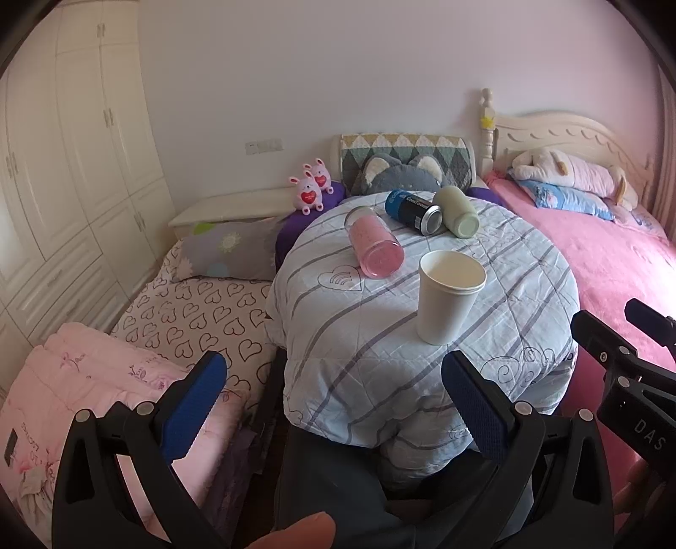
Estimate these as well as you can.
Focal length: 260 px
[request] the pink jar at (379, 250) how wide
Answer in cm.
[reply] Approx. 6.2 cm
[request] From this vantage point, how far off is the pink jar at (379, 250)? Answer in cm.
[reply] Approx. 36.2 cm
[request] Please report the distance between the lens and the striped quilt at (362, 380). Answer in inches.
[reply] Approx. 11.8 in
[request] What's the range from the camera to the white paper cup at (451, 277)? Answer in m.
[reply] Approx. 0.250 m
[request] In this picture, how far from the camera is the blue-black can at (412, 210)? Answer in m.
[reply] Approx. 0.469 m
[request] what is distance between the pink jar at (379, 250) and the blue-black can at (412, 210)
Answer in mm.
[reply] Approx. 164 mm
